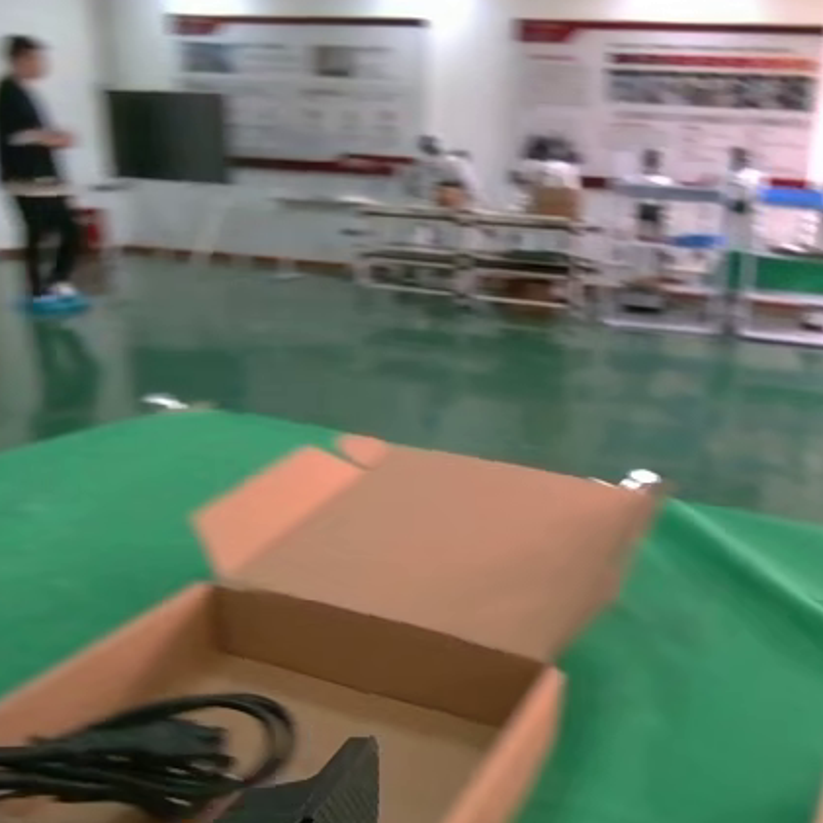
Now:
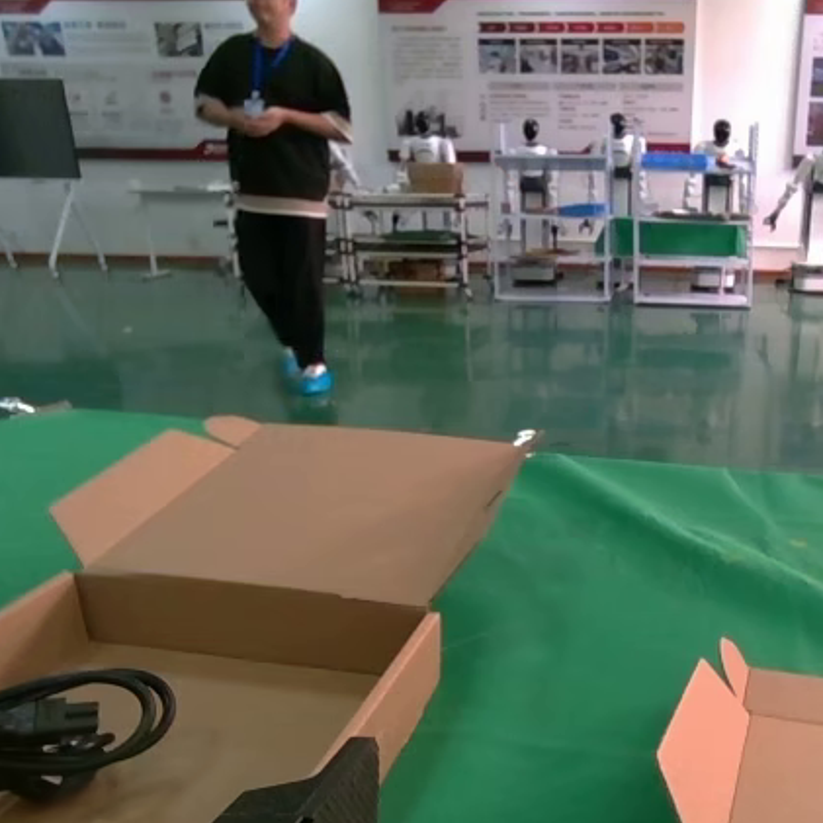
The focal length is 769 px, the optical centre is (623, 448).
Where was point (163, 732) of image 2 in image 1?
[285, 764]
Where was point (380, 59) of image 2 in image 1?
[511, 85]
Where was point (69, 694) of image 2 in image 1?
[197, 716]
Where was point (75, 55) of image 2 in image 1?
[237, 73]
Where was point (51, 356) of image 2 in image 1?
[189, 347]
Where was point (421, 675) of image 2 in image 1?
[539, 735]
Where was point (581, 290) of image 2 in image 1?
[688, 320]
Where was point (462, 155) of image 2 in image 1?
[582, 180]
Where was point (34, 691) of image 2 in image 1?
[164, 708]
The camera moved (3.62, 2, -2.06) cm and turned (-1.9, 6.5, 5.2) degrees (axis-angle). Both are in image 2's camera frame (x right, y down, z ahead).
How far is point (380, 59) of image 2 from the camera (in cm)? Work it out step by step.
Match in image 1: (511, 85)
Lens distortion: small
Without the rotation = (511, 85) rotated by (1.9, -6.5, -5.2) degrees = (382, 60)
Disparity in x = 382 - 380 = 2 px, too small to triangulate
Estimated depth ≈ 566.0 cm
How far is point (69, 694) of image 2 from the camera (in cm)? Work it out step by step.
Match in image 1: (197, 716)
Lens distortion: too large to triangulate
Estimated depth ≈ 44.4 cm
